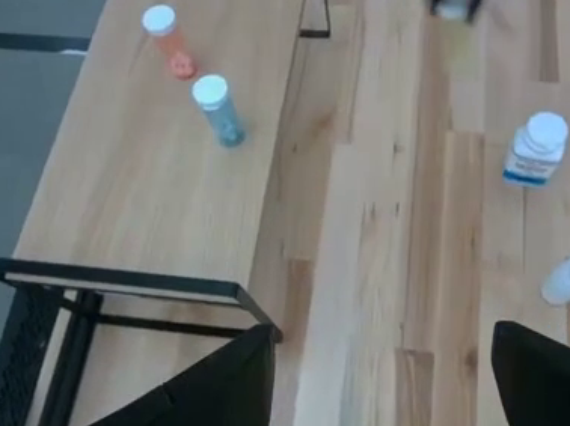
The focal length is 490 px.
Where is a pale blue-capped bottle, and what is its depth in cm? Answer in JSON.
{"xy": [210, 89], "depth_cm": 35.9}
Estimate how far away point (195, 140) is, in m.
0.42
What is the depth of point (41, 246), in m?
0.39
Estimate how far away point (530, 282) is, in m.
0.51
